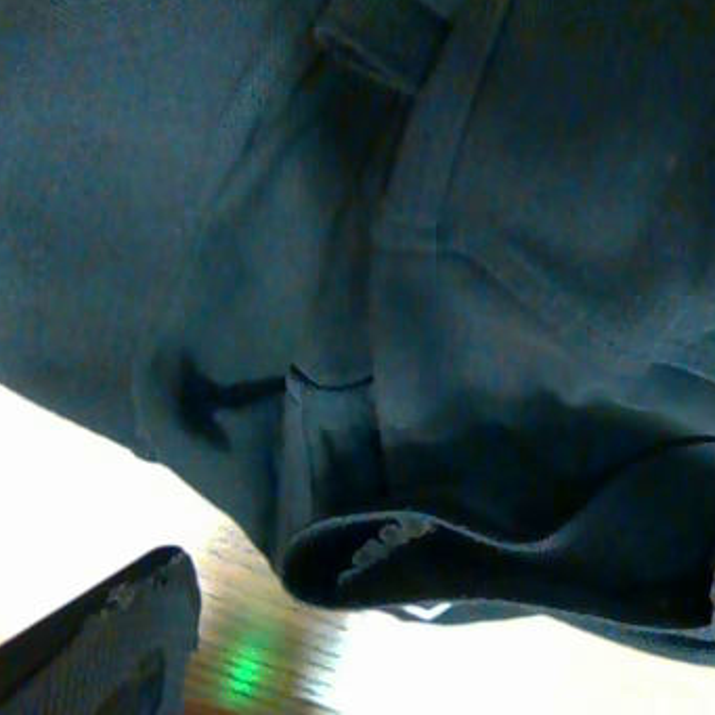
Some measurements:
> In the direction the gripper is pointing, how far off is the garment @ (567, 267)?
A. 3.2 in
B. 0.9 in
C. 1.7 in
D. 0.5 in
A
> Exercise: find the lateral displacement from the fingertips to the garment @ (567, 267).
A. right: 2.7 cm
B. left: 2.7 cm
A
